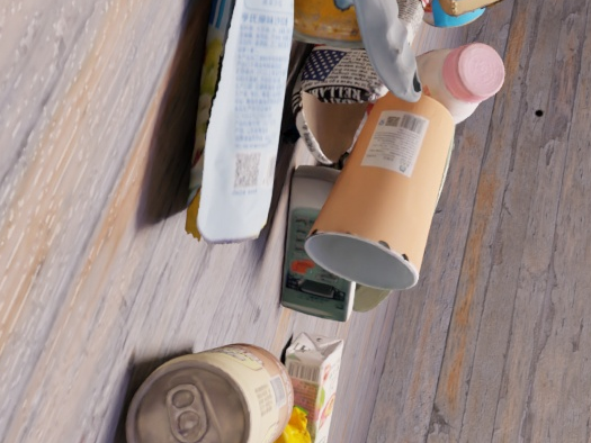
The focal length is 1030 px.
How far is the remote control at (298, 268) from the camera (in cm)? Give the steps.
Edges: (325, 166), (314, 316)
Actual span parallel to the image plane: about 11.3 cm
Span in the image = sqrt((325 - 314)^2 + (316 - 166)^2) = 150 px
Distance from the camera = focal length * actual span / span in the image = 1030 * 11.3 / 150 = 77.6 cm
